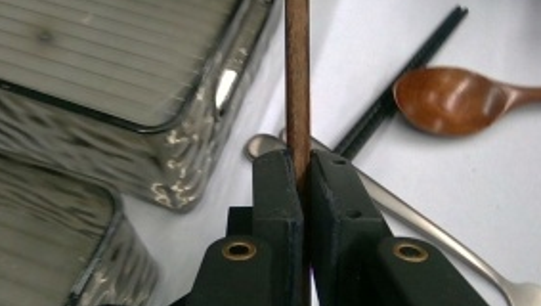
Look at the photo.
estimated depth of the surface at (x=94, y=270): 11.3 cm.
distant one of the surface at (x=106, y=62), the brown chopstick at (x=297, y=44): The surface at (x=106, y=62).
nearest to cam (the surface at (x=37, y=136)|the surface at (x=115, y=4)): The surface at (x=37, y=136).
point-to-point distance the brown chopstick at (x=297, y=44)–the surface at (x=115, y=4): 20.4 cm.
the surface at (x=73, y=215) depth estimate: 16.1 cm.
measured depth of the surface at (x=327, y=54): 25.1 cm.
